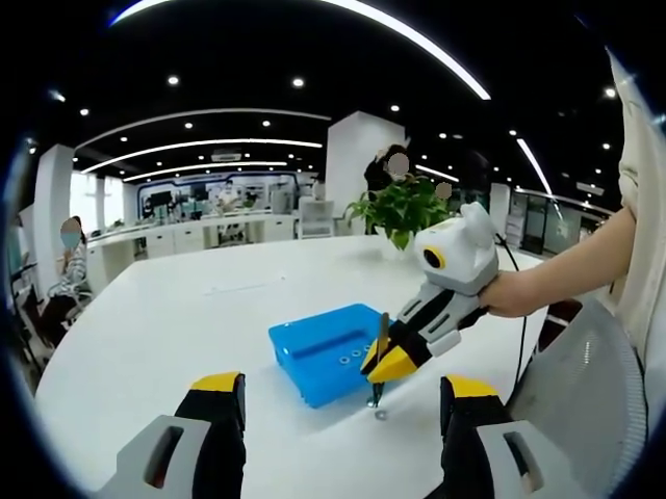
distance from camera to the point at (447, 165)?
About 4132 mm.
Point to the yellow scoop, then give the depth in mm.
No yellow scoop in view.
